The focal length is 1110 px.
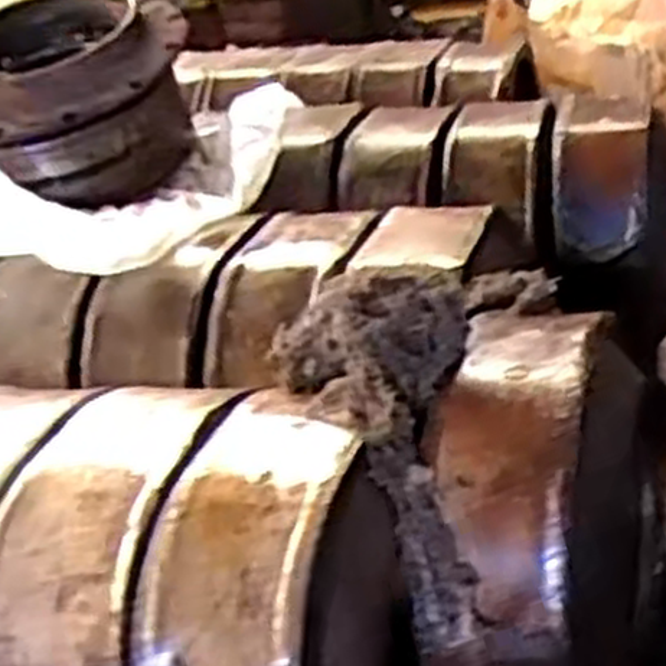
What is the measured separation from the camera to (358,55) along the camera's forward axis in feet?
4.69

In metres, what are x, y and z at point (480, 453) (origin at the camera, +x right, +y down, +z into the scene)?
(0.083, 0.068, 0.618)

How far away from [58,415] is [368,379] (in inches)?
8.29

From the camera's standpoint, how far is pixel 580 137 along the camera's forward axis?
1.07 meters

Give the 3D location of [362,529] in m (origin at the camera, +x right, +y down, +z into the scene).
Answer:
(0.016, 0.106, 0.596)

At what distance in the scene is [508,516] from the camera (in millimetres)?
601

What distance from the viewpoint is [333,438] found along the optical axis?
2.101 ft

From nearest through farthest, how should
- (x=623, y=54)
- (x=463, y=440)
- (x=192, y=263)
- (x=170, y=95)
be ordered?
(x=463, y=440)
(x=192, y=263)
(x=170, y=95)
(x=623, y=54)

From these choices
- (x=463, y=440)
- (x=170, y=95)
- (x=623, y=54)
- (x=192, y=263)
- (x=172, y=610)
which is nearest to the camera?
(x=172, y=610)

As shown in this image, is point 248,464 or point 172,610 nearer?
point 172,610

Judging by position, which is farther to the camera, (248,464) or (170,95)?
(170,95)

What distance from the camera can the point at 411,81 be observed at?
1.38 metres

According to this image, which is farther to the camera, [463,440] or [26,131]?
[26,131]

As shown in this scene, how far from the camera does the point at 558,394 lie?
640mm

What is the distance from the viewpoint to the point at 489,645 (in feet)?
1.97

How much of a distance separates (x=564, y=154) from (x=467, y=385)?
0.46m

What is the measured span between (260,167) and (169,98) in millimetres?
180

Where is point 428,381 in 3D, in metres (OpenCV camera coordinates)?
(0.057, 0.029, 0.662)

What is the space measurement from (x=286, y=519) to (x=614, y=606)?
1.011ft

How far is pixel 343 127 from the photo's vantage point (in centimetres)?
115.7

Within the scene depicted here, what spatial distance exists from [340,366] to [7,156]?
0.51 meters

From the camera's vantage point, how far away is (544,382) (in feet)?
2.15

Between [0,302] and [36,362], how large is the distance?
0.186 ft
